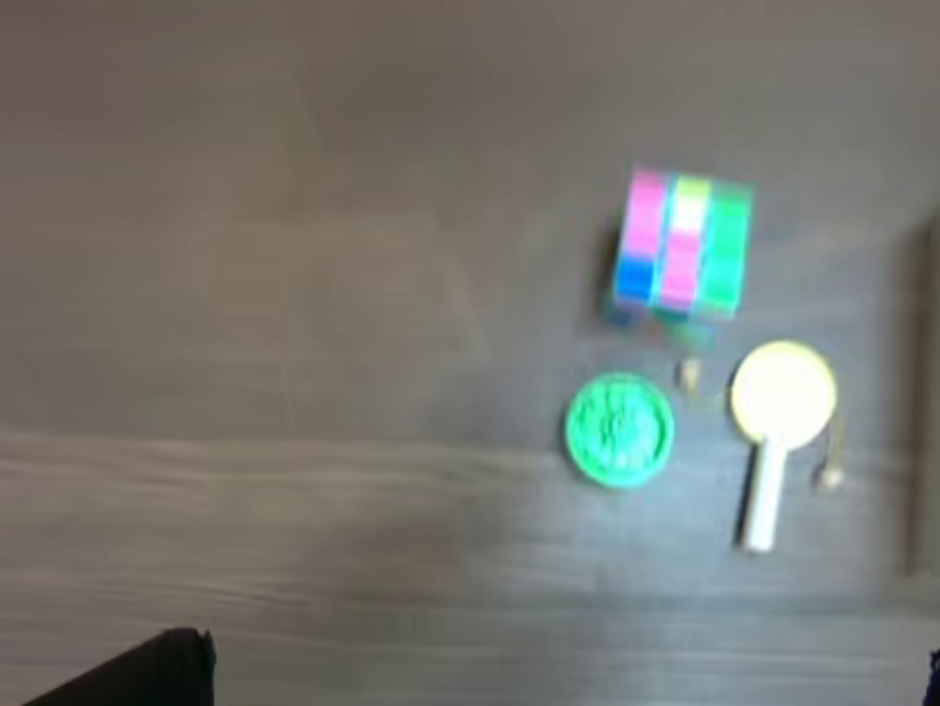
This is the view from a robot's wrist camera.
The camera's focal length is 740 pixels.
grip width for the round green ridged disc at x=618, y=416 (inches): 2.1
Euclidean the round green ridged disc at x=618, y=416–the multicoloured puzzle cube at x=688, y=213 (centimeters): 10.0
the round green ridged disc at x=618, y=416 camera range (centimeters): 35.5
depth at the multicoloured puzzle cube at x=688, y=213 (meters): 0.333
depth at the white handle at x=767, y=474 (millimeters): 362
